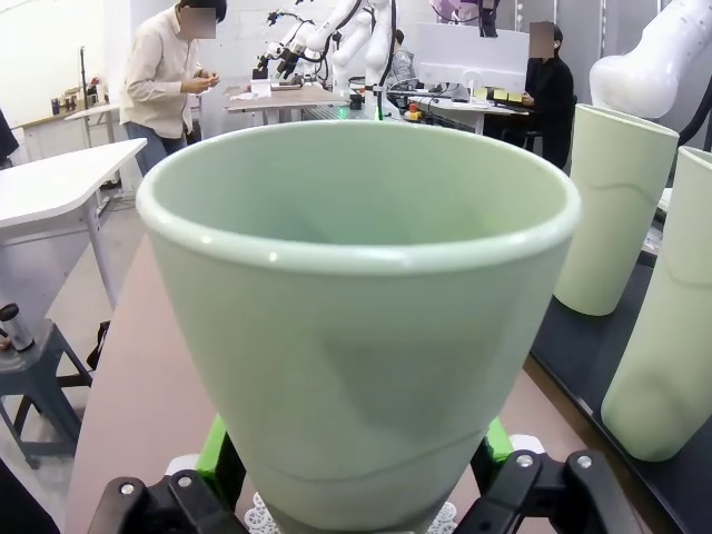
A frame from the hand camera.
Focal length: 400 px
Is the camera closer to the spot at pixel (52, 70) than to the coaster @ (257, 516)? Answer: no
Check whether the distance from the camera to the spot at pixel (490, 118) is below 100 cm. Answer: no
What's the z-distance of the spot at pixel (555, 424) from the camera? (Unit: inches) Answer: approx. 8.0 in
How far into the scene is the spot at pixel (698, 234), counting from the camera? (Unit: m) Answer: approx. 0.121 m
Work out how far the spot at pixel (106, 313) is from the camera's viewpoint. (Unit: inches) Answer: approx. 70.1 in
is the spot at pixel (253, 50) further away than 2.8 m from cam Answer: yes
